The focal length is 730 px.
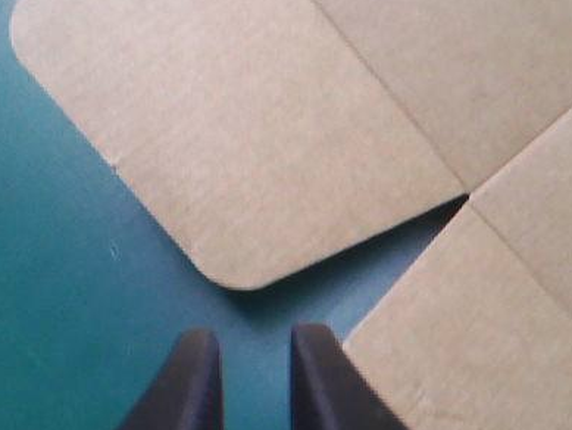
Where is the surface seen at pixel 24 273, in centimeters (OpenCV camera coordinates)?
(-11.4, 2.5, 31.4)

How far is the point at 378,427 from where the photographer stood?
0.087 meters

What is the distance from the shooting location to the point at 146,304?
0.306 meters

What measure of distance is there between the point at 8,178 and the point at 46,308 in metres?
0.064

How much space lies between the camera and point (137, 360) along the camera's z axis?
300 mm

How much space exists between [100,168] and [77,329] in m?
0.072

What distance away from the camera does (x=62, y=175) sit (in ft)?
1.069

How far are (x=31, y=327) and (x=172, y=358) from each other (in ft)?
0.739

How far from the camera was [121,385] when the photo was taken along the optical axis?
297mm

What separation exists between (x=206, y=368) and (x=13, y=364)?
0.757 feet

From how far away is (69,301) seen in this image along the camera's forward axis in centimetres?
30.9

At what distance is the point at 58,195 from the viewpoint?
1.061 ft

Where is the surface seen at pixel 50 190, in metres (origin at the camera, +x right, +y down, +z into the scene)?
(-0.107, -0.011, 0.324)

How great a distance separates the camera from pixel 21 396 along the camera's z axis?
11.75 inches

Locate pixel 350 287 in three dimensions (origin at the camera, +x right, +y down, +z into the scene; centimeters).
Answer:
(2.6, 3.0, 30.3)

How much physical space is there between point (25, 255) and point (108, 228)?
38mm

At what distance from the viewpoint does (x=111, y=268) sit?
0.312 metres
